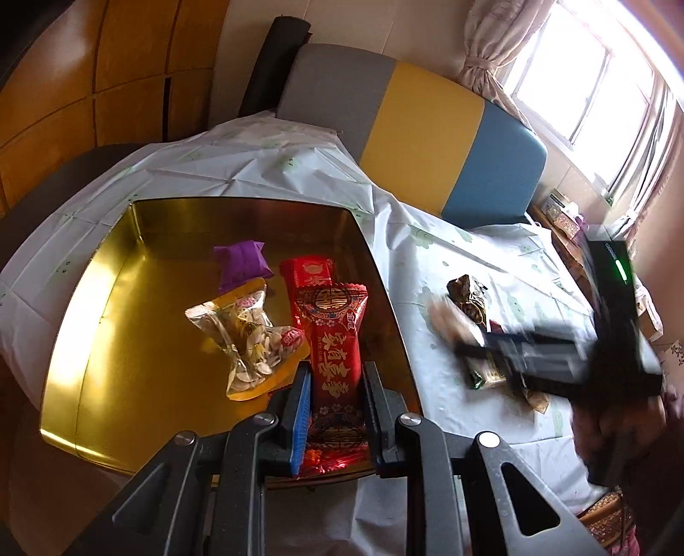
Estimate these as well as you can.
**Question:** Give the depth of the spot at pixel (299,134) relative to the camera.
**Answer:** Approximately 25.0 inches.

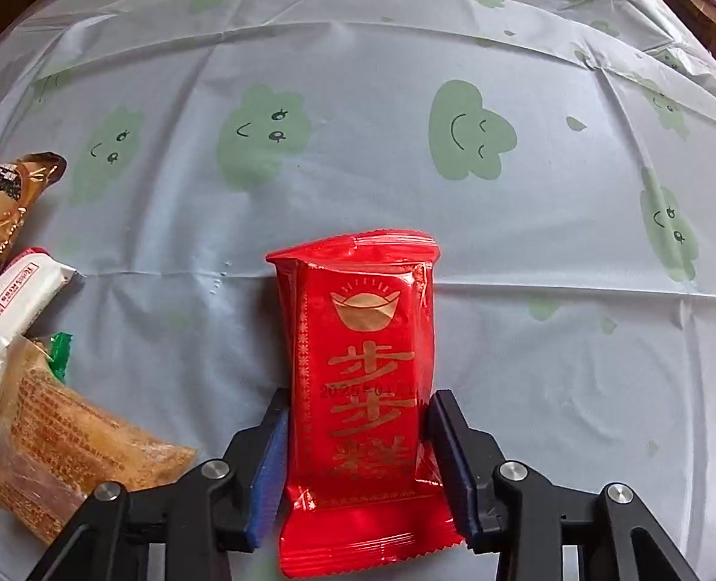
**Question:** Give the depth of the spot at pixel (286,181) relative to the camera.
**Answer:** Approximately 5.9 inches.

